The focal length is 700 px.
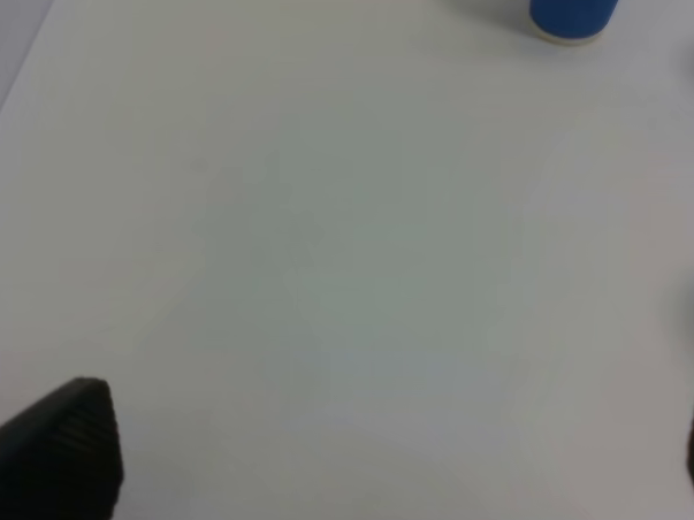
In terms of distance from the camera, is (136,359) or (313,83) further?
(313,83)

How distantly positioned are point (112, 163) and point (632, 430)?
1.037 ft

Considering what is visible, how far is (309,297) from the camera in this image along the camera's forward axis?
0.36m

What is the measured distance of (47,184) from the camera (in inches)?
16.13

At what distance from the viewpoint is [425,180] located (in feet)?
1.32

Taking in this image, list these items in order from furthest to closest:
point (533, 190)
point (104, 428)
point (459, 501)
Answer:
point (533, 190), point (459, 501), point (104, 428)

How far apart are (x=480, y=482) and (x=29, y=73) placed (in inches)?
15.10

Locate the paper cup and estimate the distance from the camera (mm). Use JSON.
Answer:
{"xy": [574, 8], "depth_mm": 426}

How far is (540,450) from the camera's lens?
30.7 centimetres

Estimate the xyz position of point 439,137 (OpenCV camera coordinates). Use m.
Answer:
(0.056, -0.074, 0.423)

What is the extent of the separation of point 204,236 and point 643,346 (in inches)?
9.18

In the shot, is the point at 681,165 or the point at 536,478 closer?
the point at 536,478

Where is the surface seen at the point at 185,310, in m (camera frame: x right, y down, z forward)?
(-0.081, 0.025, 0.355)

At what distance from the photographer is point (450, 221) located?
1.266 feet

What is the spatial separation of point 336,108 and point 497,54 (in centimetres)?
11.5

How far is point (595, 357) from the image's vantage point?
33.4 centimetres

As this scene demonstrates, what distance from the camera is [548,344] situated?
339 mm

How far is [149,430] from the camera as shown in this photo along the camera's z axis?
0.32 meters
